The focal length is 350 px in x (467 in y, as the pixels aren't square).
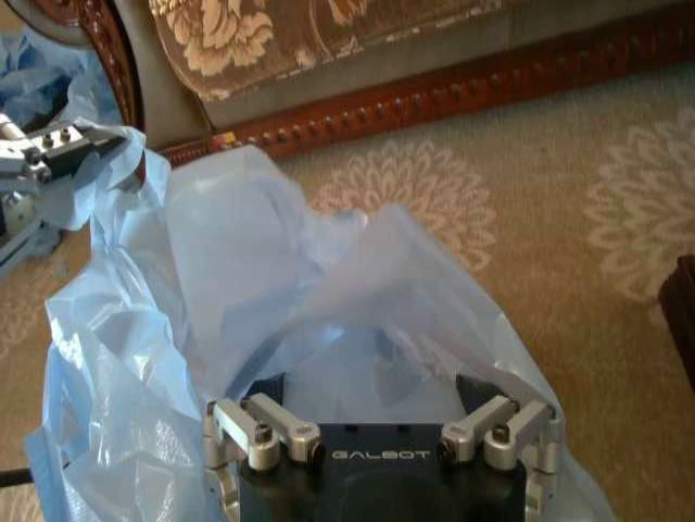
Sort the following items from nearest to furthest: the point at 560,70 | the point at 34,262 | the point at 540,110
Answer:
the point at 560,70
the point at 540,110
the point at 34,262

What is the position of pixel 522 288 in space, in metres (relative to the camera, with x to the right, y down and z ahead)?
(0.297, 0.027, 0.608)

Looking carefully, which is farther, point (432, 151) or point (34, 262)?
point (34, 262)

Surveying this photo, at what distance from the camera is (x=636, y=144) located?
2.204ft

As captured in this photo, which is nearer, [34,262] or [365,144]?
[365,144]

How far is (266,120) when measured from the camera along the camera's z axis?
2.685 feet

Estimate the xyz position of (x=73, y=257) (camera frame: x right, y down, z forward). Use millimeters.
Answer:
(-860, -24, 1083)

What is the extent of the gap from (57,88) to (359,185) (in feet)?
3.500

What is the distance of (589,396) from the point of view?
50.4 cm

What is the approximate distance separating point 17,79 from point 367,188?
115.1 centimetres

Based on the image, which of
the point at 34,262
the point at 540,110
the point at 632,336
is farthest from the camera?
the point at 34,262

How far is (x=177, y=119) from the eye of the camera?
2.725ft

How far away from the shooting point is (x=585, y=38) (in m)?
0.640

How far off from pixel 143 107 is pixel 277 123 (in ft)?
1.041

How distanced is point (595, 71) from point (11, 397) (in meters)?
1.409

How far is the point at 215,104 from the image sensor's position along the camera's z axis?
0.806m

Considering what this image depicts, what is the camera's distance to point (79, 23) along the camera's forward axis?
0.701m

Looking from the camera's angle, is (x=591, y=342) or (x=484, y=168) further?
(x=484, y=168)

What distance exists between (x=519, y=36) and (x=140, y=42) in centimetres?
75.2

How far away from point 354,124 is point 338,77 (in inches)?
3.41

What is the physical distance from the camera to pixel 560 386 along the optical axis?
0.521m

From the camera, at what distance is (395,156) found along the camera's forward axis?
33.72 inches

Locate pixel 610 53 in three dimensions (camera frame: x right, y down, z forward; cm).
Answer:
(47.8, -29.4, 64.3)
